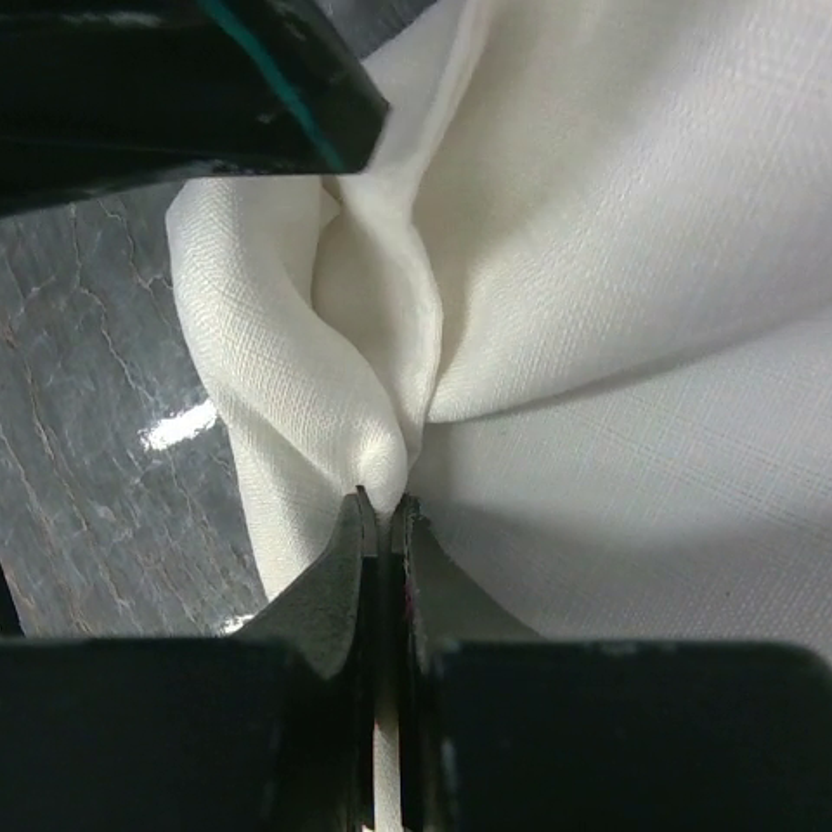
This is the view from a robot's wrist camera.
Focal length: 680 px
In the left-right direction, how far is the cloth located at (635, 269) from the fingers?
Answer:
Just about 4.2 cm to the right.
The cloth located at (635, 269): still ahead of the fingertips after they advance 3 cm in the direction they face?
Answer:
no
